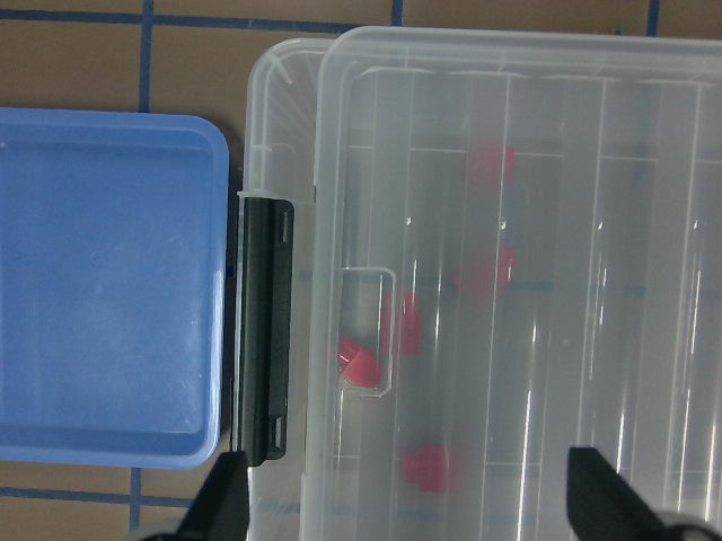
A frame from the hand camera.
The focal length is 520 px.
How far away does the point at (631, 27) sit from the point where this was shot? 49.6 cm
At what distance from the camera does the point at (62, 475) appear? 52.9 cm
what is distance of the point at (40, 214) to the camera 51.0 cm
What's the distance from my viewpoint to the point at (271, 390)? 34.1 cm
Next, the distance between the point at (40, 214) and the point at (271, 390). 33.4 cm
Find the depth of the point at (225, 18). 49.9 cm
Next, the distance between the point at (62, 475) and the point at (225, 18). 48.2 cm
